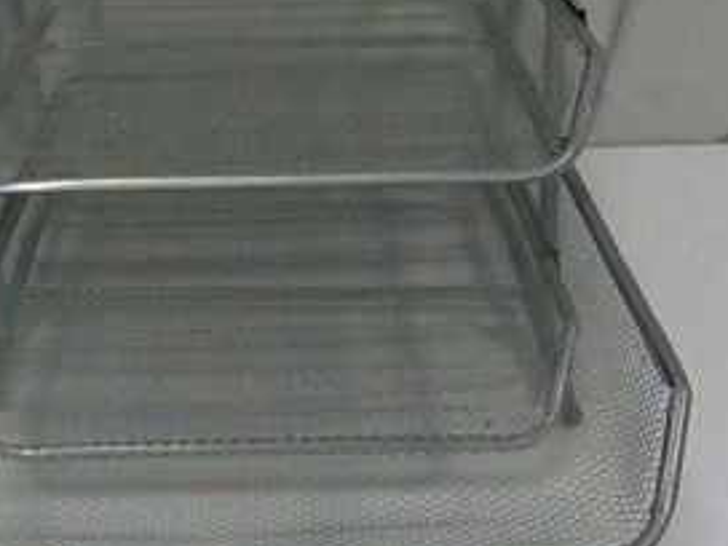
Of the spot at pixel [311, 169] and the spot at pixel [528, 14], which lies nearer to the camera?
The spot at pixel [311, 169]
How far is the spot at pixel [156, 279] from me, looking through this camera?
Approximately 60.0 centimeters
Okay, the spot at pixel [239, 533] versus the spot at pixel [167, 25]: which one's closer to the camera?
The spot at pixel [239, 533]
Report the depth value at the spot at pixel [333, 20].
Approximately 68.4 centimeters
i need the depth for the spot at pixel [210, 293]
Approximately 59.5 centimeters
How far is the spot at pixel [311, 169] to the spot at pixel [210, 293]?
Approximately 22.6 centimeters
